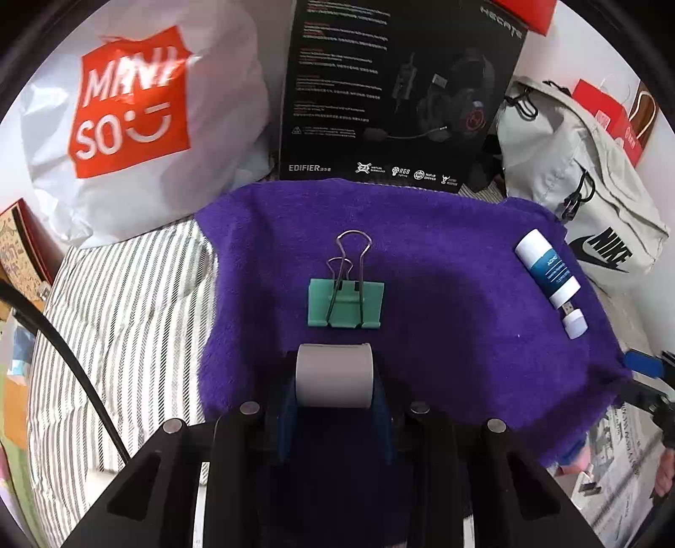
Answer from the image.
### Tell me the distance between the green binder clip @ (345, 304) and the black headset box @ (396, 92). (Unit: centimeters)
18.2 cm.

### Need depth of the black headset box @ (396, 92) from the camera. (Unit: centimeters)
16.4 cm.

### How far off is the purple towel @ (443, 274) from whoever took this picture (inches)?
7.2 in.

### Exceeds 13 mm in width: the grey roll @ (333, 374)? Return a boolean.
True

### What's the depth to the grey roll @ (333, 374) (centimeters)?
9.7 cm.

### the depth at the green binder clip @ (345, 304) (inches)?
5.5 in.

